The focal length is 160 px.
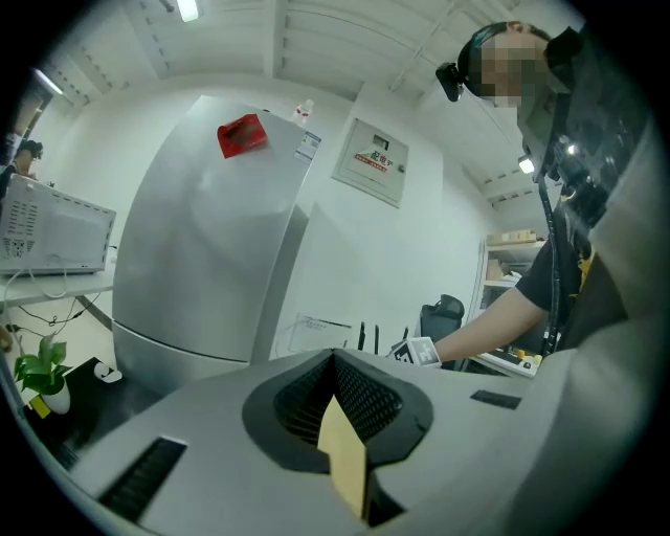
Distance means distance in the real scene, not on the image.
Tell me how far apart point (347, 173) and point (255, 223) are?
67.4cm

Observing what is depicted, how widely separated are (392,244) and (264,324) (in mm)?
852

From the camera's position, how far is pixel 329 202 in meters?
0.828

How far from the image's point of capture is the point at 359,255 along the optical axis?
0.873 m

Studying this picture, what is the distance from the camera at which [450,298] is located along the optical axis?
103.6cm

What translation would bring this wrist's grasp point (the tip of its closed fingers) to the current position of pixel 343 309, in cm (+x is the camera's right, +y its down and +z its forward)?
(4.7, 17.6, 74.2)

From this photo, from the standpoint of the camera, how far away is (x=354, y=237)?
0.865 meters

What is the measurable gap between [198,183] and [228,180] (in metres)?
0.092

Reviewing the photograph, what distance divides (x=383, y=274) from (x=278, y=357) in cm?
75.5

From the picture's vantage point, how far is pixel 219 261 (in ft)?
1.281

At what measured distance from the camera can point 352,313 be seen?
86.6 cm

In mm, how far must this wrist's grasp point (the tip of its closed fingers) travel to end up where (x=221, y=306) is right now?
447

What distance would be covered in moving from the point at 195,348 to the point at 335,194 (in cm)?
92.2

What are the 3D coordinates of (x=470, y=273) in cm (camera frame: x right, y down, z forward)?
(156.5, 6.9, 147.8)

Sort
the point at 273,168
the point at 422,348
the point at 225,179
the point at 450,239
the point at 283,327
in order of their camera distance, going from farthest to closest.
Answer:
1. the point at 450,239
2. the point at 283,327
3. the point at 273,168
4. the point at 225,179
5. the point at 422,348

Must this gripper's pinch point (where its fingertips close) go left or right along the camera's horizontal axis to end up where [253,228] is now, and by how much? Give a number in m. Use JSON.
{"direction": "left", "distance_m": 0.242}

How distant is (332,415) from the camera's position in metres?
0.359

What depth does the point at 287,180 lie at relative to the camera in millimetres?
457

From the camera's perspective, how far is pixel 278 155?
43.4 cm

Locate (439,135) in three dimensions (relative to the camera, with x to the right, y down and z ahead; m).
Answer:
(1.026, -1.292, 1.097)

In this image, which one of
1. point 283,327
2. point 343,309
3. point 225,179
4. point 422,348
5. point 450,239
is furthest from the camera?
point 450,239

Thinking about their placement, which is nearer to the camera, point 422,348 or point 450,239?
point 422,348

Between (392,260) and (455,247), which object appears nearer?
(392,260)

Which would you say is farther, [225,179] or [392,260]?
[392,260]

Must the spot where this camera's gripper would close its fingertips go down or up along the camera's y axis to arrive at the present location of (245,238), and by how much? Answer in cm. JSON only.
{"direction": "up", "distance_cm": 13.9}

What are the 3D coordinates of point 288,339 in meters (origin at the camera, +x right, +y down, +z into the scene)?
(-0.239, 0.380, 0.774)

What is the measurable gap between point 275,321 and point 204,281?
46.1 centimetres
